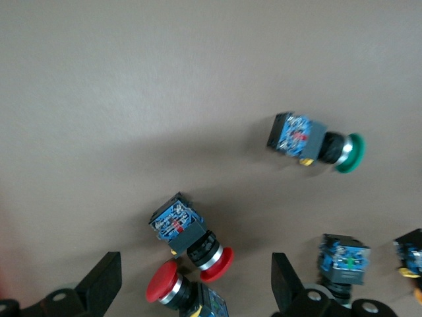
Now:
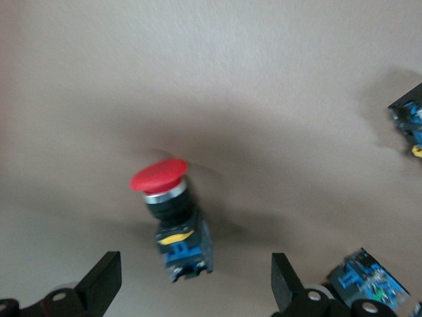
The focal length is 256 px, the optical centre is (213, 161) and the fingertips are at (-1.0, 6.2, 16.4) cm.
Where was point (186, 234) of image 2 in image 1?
[199, 310]
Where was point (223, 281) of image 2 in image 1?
out of view
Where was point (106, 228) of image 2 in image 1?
out of view
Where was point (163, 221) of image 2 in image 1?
[180, 309]
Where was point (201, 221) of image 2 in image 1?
[206, 292]
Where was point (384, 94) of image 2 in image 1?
[257, 141]
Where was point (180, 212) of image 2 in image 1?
[188, 297]
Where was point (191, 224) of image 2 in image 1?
[199, 301]
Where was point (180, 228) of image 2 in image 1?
[193, 308]
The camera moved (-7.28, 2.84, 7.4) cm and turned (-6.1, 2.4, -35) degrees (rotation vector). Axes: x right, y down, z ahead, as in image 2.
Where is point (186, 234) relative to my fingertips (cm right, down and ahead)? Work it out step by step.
Same point in image 1: (199, 310)
Lens distortion: small
With the camera's turn undone = (199, 310) rotated by (6.1, -2.4, 35) degrees = (118, 242)
Disparity in x = 118 - 186 = -68 px
Pixels from centre = 118 - 213 = -95 px
Depth = (focal length * move right - pixels from centre * move ahead) / disparity = (256 * (-7.28) - (-95) * 7.4) / (-68) = (-1863.68 - (-703)) / (-68) = -1160.68 / (-68) = 17.1 cm
Right of the camera = (x - centre x) * depth / focal length = (186 - 213) * 17.1 / 256 = -1.8 cm
Down from the camera = (y - centre y) * depth / focal length = (234 - 161) * 17.1 / 256 = 4.9 cm
Offset = (right, down, depth) - fingertips = (-1.8, 4.9, 17.1) - (-1.0, 6.2, 16.4) = (-0.8, -1.3, 0.7) cm
Is that point where the fingertips would close? maybe
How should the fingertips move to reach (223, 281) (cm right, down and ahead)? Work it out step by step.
Same point in image 1: out of view, so can't triangulate
Depth: about 21.7 cm
Right of the camera = (x - centre x) * depth / focal length = (223 - 213) * 21.7 / 256 = 0.8 cm
Down from the camera = (y - centre y) * depth / focal length = (281 - 161) * 21.7 / 256 = 10.2 cm
Offset = (right, down, depth) - fingertips = (0.8, 10.2, 21.7) - (-1.0, 6.2, 16.4) = (1.8, 4.0, 5.3) cm
Is that point where the fingertips would close? no
